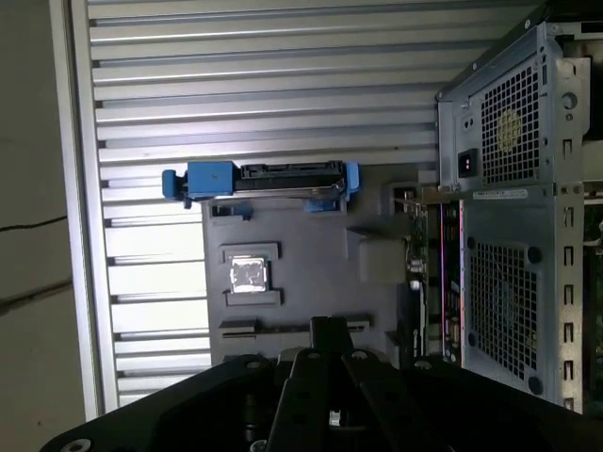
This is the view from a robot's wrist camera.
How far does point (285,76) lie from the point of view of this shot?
37 cm.

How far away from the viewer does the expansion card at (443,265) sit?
36 cm.

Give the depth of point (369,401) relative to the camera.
9 cm.

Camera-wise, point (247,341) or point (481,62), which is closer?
Point (481,62).

